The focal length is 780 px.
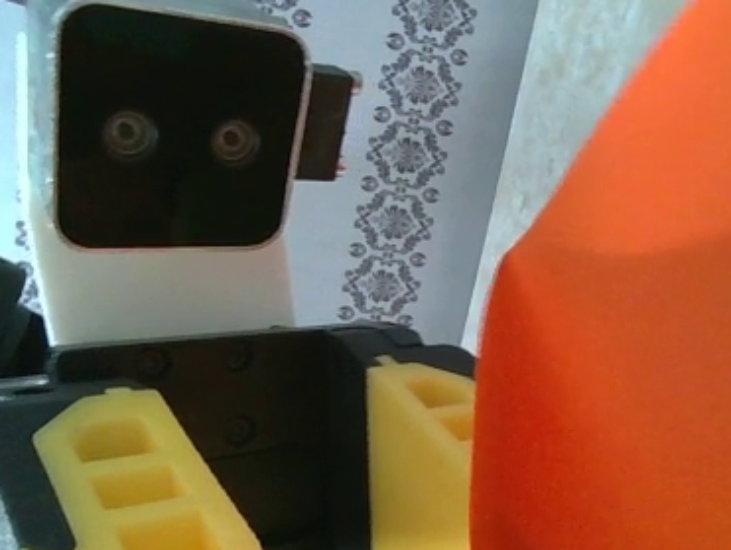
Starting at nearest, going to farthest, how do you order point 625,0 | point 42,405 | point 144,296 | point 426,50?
1. point 42,405
2. point 144,296
3. point 625,0
4. point 426,50

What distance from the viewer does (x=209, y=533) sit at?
10.0 centimetres

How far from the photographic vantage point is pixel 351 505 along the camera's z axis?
15.6 cm

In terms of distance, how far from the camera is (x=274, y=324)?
164 mm

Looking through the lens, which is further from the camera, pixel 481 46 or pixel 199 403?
pixel 481 46

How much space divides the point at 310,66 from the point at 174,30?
0.024m

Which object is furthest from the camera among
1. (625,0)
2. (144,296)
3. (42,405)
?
(625,0)

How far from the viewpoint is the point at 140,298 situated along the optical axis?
15.0 centimetres

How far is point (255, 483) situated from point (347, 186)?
54.4 centimetres

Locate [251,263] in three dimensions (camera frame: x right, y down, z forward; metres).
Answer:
(-0.022, -0.002, 0.157)

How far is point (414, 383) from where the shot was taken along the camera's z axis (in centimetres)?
14.3

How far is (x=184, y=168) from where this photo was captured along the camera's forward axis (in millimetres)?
144

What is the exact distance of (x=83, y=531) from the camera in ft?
0.318

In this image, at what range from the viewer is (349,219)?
699mm

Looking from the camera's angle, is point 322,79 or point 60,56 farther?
point 322,79

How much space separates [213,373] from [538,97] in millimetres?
486

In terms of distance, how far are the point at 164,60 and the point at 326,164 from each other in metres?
0.040

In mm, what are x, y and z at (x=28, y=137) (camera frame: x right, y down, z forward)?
(-54, -22, 136)

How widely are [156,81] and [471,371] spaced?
76 millimetres

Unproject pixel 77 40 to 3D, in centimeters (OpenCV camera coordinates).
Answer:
(-4.3, -3.5, 12.9)

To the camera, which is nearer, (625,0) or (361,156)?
(625,0)

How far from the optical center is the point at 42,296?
145mm

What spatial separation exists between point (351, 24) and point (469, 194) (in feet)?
0.564
